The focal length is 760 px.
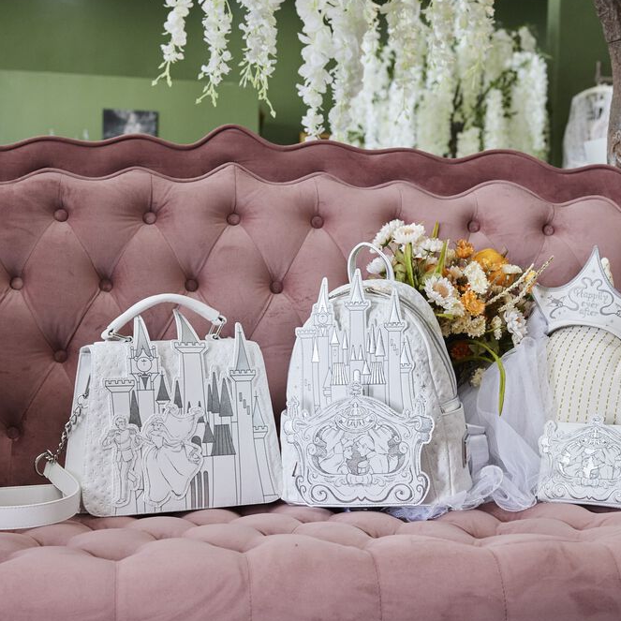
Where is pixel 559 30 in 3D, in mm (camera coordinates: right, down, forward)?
(1482, -1665, 4515)

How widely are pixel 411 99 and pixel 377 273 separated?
11.1 feet

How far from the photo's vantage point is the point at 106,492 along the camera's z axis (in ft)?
3.97

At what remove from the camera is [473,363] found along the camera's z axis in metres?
1.50

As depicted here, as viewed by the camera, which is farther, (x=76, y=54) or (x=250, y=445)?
(x=76, y=54)

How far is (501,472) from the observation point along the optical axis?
1299 millimetres

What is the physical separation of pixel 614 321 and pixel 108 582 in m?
1.01

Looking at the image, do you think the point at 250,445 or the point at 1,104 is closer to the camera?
the point at 250,445

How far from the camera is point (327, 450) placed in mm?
1221

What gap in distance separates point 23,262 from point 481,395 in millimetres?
904

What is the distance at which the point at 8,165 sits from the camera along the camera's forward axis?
1541 mm

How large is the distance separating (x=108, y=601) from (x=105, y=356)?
0.50 meters

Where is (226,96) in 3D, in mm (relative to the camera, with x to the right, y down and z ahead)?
(-565, -1439, 5109)

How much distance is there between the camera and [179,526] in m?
1.13

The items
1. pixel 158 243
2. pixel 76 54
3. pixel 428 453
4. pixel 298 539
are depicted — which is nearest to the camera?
pixel 298 539

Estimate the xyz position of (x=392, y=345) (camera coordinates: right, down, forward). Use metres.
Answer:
(0.14, 0.06, 1.27)

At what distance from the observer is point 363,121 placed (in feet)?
16.5

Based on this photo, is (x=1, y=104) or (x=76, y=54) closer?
(x=1, y=104)

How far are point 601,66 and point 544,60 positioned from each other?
1.09 ft

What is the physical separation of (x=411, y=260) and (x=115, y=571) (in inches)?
32.5

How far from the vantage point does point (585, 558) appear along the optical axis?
0.92m

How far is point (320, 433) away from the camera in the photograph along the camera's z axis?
1228mm

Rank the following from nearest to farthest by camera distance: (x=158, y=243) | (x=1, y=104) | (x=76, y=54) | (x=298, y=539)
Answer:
(x=298, y=539) → (x=158, y=243) → (x=1, y=104) → (x=76, y=54)
